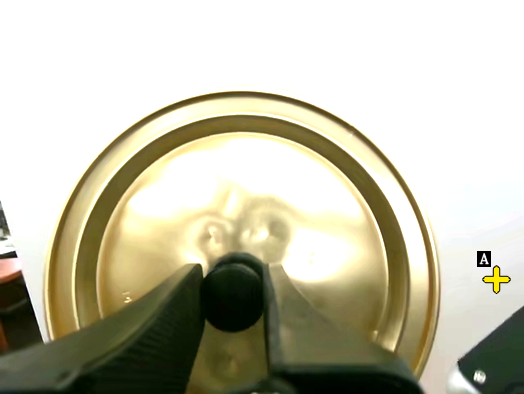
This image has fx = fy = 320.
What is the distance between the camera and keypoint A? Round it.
Approximately 47 cm
